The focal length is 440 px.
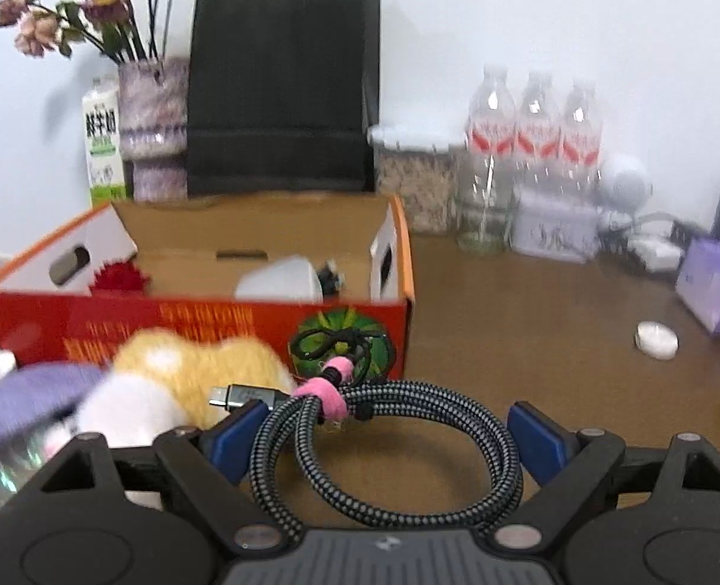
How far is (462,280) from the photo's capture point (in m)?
0.431

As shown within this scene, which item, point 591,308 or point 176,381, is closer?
point 176,381

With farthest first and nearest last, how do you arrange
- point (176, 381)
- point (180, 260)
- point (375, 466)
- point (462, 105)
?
point (462, 105) > point (180, 260) > point (375, 466) > point (176, 381)

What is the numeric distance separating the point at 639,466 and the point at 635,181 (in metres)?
0.554

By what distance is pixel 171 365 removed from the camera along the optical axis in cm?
19.4

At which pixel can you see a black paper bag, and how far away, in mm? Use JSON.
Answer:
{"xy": [282, 92], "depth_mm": 511}

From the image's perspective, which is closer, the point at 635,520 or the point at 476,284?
the point at 635,520

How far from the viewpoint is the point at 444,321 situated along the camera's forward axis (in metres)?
0.358

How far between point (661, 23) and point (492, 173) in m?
0.373

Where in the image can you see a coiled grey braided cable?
[419, 396]

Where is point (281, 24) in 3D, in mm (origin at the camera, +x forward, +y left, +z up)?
(476, 104, 333)

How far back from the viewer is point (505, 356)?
31.4cm

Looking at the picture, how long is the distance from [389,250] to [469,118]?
0.941 ft

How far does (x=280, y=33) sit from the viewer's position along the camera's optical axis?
18.96 inches

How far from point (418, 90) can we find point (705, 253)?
429mm

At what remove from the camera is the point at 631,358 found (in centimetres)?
30.7

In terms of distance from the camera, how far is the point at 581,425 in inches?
9.60

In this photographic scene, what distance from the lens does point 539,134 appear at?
1.711 ft

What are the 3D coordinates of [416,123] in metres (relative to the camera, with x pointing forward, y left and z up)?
(0.599, -0.078, 0.241)
